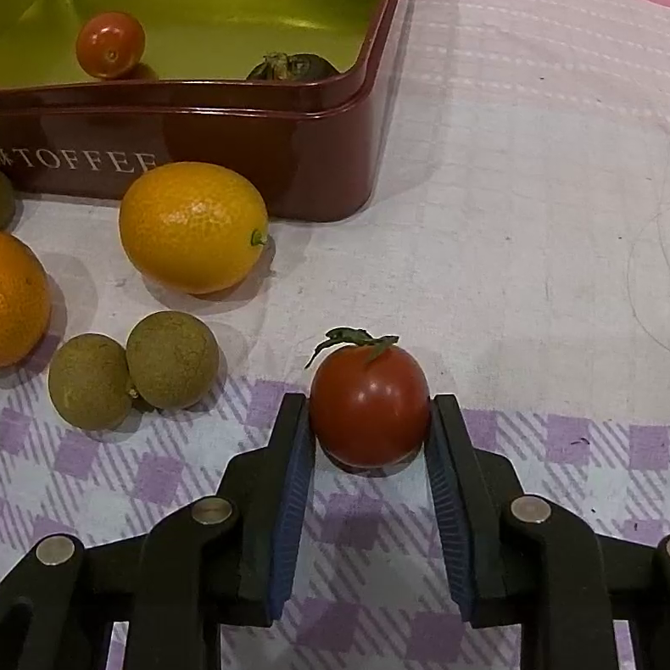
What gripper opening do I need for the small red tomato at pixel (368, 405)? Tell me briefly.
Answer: Just about 0.026 metres.
